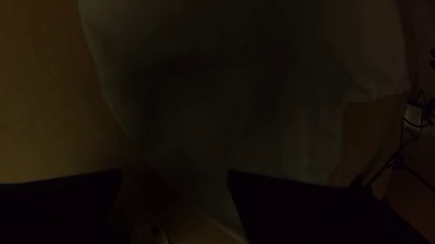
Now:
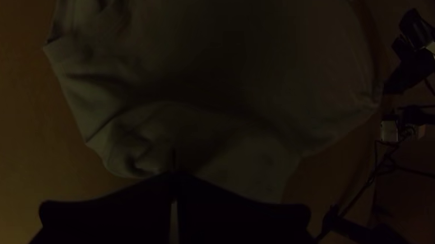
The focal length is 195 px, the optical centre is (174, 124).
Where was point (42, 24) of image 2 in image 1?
out of view
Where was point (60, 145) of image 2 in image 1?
[59, 39]
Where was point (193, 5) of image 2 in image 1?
out of view
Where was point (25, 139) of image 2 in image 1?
[18, 38]
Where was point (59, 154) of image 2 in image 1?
[55, 49]
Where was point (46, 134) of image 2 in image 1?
[44, 27]
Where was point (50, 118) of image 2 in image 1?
[52, 8]
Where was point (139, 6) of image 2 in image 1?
out of view
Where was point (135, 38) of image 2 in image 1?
out of view
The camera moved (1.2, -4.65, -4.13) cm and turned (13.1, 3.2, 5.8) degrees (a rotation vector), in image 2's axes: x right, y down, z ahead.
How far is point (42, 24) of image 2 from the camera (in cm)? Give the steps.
Match in image 1: out of view, so can't triangulate
Depth ≈ 15.4 cm
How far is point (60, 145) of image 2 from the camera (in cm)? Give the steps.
Match in image 1: (59, 39)
Lens distortion: too large to triangulate
Depth ≈ 15.9 cm
